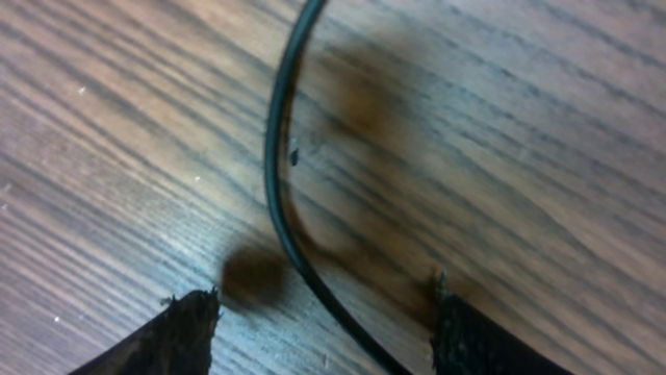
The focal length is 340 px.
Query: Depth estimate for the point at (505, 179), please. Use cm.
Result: Roughly 8.7 centimeters.
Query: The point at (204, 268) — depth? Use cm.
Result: It's roughly 10.2 centimeters from the lens.
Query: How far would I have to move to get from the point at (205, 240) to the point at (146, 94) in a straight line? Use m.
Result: Around 0.044 meters.
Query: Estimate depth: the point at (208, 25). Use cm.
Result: It's 8.7 centimeters away.
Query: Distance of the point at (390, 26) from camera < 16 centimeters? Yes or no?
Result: yes
